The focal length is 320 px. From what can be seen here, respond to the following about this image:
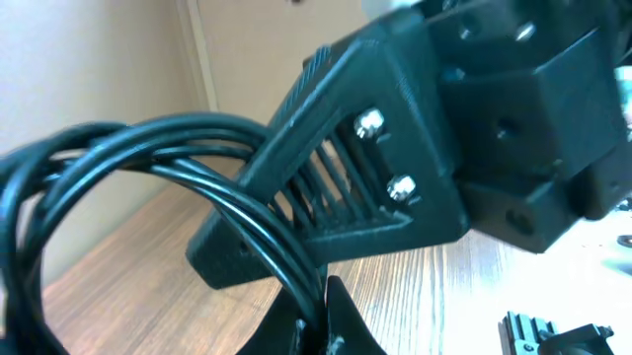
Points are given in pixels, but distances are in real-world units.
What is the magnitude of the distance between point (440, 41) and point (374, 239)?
0.186 ft

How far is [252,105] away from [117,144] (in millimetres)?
833

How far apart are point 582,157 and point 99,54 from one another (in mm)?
731

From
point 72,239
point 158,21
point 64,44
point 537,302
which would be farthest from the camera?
point 158,21

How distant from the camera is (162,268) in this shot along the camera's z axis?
1.881 ft

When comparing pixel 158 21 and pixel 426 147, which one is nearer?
pixel 426 147

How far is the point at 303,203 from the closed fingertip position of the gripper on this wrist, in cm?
2.6

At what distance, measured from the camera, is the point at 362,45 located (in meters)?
0.078

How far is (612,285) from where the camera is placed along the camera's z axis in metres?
0.518

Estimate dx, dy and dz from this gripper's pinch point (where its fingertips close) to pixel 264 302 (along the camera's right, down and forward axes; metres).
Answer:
(-0.083, 0.165, 0.416)

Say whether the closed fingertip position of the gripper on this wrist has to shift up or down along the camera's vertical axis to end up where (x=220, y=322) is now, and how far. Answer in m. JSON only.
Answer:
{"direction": "down", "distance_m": 0.186}

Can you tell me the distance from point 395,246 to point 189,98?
847mm

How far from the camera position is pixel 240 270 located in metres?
0.097

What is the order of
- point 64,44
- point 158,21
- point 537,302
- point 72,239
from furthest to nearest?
1. point 158,21
2. point 72,239
3. point 64,44
4. point 537,302

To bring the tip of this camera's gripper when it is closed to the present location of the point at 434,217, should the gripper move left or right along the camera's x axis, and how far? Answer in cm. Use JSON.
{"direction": "right", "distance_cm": 3.4}

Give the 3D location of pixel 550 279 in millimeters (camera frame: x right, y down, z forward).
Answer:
(392, 170, 530)

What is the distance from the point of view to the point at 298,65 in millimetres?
779

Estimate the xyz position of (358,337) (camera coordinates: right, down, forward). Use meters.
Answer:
(0.008, 0.030, 0.060)

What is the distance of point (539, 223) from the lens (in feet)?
0.243

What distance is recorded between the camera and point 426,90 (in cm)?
8.2

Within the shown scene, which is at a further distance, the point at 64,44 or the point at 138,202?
the point at 138,202

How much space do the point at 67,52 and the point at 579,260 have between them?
958 millimetres

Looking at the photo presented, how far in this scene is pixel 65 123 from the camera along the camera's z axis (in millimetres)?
553

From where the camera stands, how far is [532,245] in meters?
0.078

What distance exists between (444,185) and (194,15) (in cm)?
86.0

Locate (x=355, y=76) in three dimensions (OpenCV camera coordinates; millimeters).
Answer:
(10, -26, 80)

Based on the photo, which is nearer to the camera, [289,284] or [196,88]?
[289,284]
